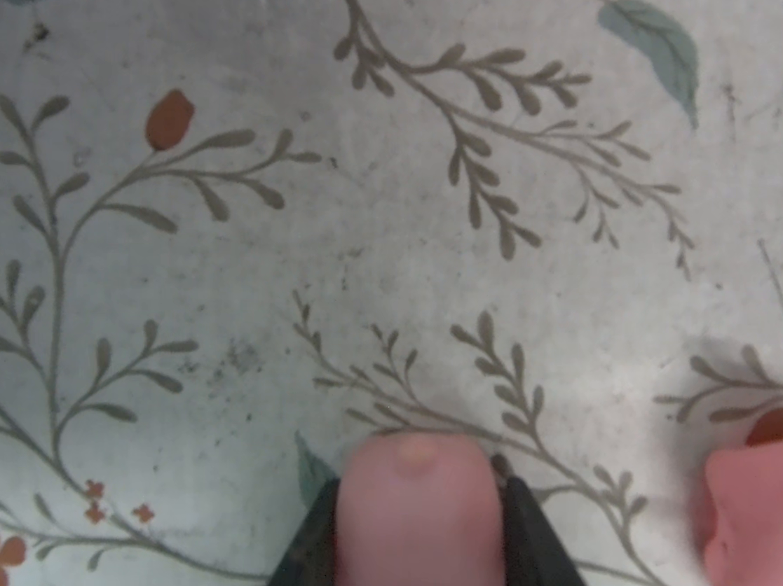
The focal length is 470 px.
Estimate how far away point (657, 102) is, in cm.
8.9
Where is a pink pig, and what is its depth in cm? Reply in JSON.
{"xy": [416, 537], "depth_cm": 7.5}
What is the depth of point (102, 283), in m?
0.094
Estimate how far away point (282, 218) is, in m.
0.092
